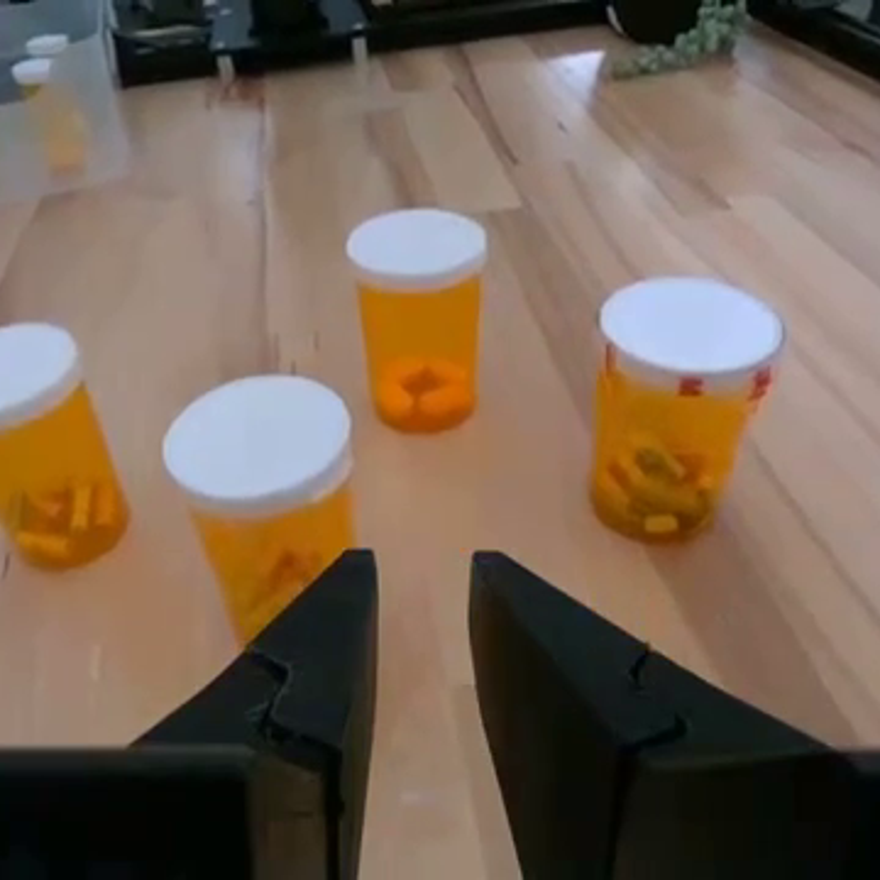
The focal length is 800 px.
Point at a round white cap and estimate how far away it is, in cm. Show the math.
Position in the image: (419, 248)
Opposite edges: (348, 249), (487, 249)
Span in the image = 487 - 348 = 139 px
Actual span ≈ 4.4 cm
Depth = focal length × actual span / span in the image = 800 × 4.4 / 139 = 25.3 cm
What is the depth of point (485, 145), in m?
0.486
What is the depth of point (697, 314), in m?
0.208
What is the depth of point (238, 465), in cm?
17.8
